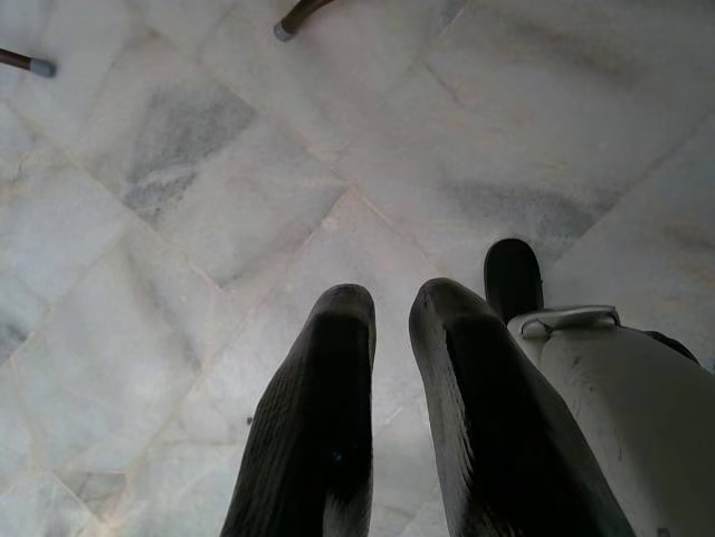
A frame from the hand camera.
the surface at [181, 473] compared to the surface at [438, 324], nearer: the surface at [438, 324]
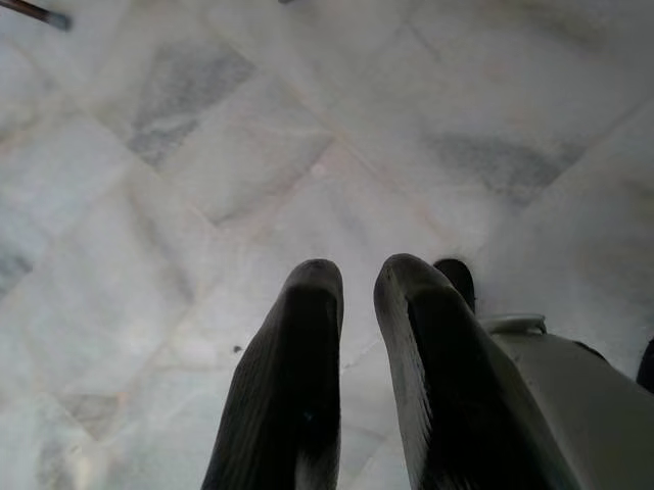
the surface at [588, 328] compared to the surface at [158, 431], nearer: the surface at [588, 328]
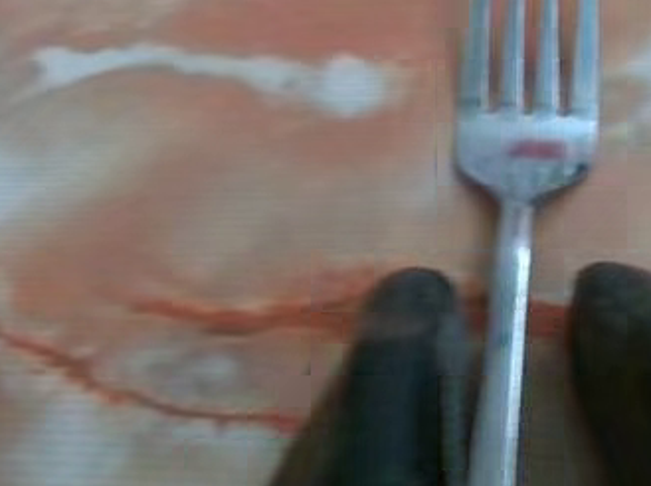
the surface at [636, 313] compared to the surface at [149, 14], nearer: the surface at [636, 313]
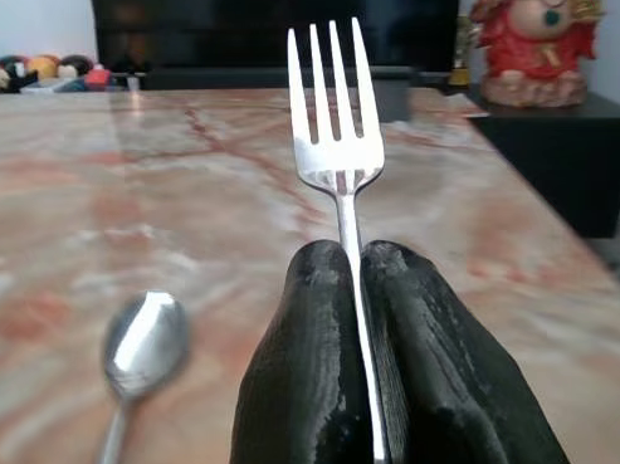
the red figurine located at [538, 15] compared to the fork located at [337, 149], nearer: the fork
